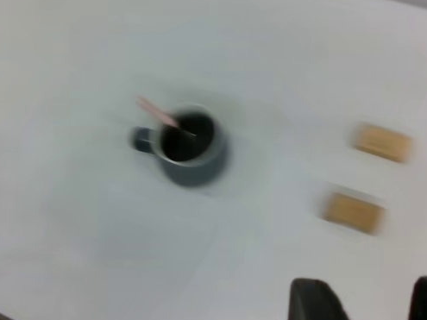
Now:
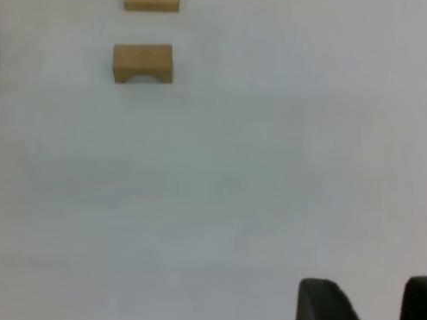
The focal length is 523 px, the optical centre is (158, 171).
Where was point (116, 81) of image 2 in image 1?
[322, 217]
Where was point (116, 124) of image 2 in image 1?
[312, 260]
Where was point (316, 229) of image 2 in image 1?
out of view
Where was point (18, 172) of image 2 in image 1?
[221, 275]
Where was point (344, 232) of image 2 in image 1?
out of view
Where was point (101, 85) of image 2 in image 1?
[309, 218]
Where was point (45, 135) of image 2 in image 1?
[250, 249]
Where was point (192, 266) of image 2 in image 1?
out of view
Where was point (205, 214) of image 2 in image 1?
out of view
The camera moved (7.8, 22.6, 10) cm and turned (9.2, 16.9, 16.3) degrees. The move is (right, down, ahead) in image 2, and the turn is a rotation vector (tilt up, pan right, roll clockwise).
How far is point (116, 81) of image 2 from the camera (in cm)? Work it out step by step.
In image 1: (322, 217)
Lens distortion: small
With the camera's turn undone = (322, 217) rotated by (-9.2, -16.9, -16.3) degrees = (184, 273)
Disparity in y = 273 - 81 = 192 px
Pixels from centre = 273 - 171 = 102 px
Depth = (focal length * move down - pixels from centre * move ahead) / disparity = (523 * 22.6 - 102 * 10) / 192 = (11819.8 - 1020) / 192 = 10799.8 / 192 = 56.2 cm
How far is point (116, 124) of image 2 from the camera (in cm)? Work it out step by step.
In image 1: (312, 260)
Lens distortion: small
With the camera's turn undone = (312, 260) rotated by (-9.2, -16.9, -16.3) degrees = (188, 317)
Disparity in y = 317 - 124 = 193 px
Pixels from centre = 317 - 171 = 146 px
Depth = (focal length * move down - pixels from centre * move ahead) / disparity = (523 * 22.6 - 146 * 10) / 193 = (11819.8 - 1460) / 193 = 10359.8 / 193 = 53.7 cm
